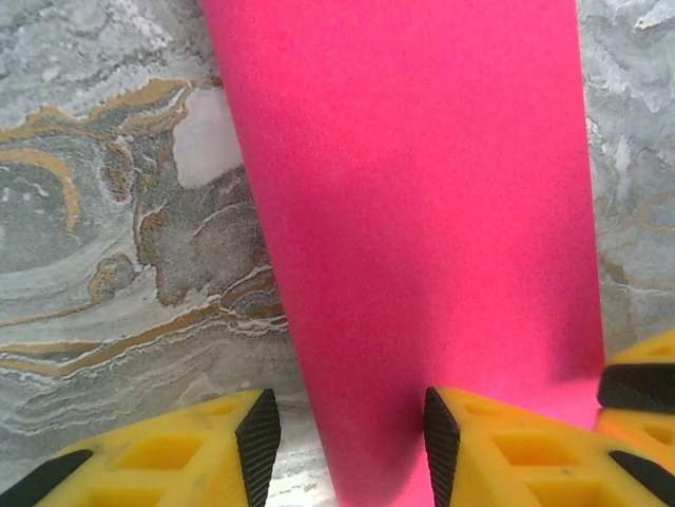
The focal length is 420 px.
Viewed through the wrist-mounted camera, the pink paper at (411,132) is displaced vertically from the gripper's boresight by 2 inches up.
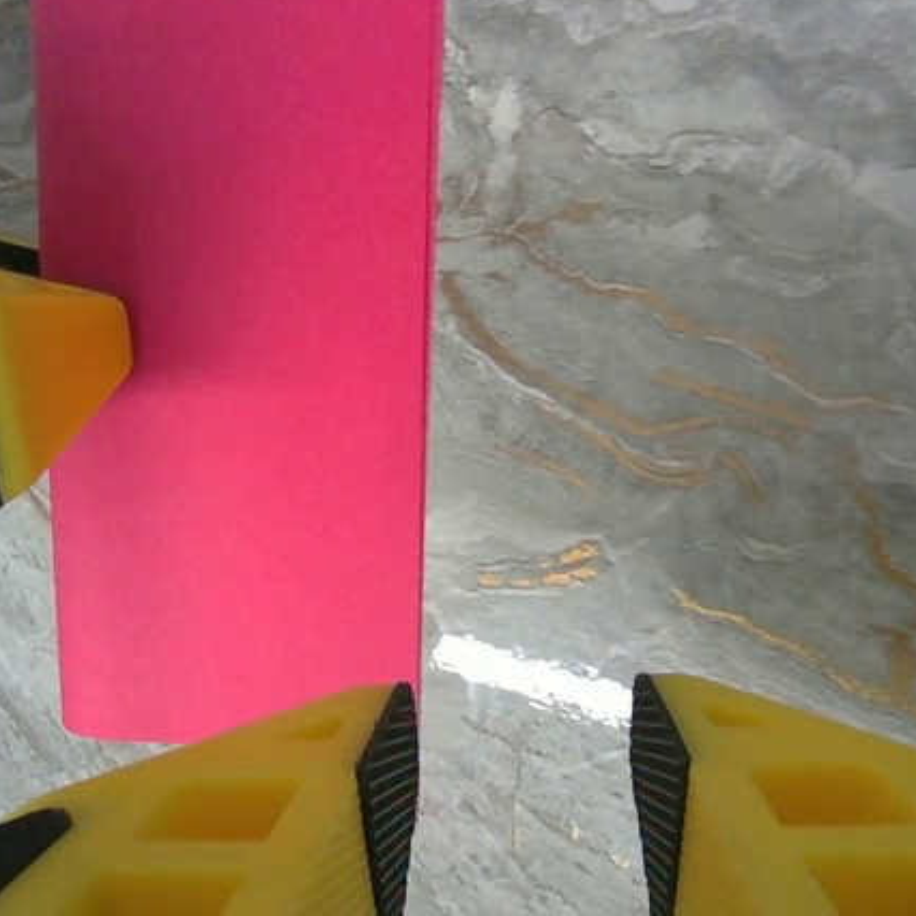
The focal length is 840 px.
Viewed through the wrist-mounted camera, the pink paper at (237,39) is displaced vertically from the gripper's boresight by 3 inches up.
